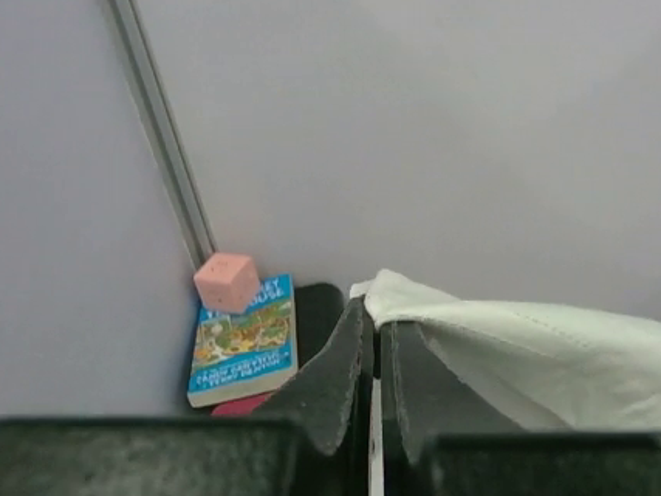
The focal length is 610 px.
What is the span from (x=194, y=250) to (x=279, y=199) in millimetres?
140

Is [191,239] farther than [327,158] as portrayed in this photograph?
Yes

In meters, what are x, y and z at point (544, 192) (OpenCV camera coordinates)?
(0.292, -0.075, 0.806)

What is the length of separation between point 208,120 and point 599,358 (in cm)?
69.5

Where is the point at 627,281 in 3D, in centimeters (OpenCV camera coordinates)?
(44.7, 5.0, 87.7)

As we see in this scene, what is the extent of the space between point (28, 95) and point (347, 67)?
0.349 metres

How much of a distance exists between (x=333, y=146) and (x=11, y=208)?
0.397 meters

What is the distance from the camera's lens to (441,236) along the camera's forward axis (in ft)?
2.809

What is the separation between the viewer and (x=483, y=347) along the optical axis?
0.486 ft

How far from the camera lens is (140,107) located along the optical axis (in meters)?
0.757

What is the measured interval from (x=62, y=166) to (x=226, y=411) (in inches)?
13.46

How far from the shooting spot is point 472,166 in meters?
0.794

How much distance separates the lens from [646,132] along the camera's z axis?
29.44 inches

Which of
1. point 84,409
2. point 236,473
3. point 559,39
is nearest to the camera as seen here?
point 236,473

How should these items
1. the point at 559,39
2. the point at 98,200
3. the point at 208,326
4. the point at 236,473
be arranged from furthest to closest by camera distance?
1. the point at 208,326
2. the point at 559,39
3. the point at 98,200
4. the point at 236,473

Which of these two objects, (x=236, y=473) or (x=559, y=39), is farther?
(x=559, y=39)

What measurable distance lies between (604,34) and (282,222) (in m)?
0.481

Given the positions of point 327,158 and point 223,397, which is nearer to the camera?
point 223,397

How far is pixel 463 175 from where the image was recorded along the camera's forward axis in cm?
80.2

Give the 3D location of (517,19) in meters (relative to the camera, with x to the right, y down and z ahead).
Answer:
(0.219, -0.268, 0.685)

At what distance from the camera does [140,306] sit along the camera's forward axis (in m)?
0.704

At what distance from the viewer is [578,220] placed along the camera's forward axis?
2.709 feet

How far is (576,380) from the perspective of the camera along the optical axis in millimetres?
160
